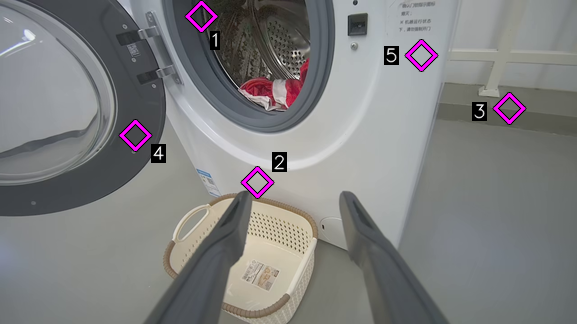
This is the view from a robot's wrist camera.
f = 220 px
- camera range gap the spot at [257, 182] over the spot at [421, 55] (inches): 11.8
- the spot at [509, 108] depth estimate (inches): 28.1
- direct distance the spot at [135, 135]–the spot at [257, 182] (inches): 10.7
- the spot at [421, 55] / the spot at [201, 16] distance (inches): 16.0
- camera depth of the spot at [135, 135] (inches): 17.7
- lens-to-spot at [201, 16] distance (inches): 16.6
